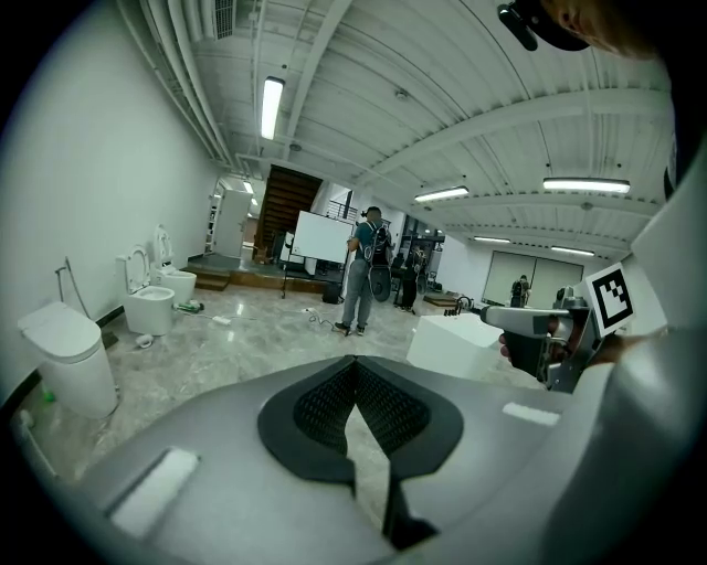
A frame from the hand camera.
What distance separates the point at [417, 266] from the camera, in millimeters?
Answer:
3545
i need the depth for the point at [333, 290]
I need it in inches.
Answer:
126.6
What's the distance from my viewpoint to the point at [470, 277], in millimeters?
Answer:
5638
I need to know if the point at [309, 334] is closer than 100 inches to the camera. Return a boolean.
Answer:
True
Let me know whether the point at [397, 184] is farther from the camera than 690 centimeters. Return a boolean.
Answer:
False
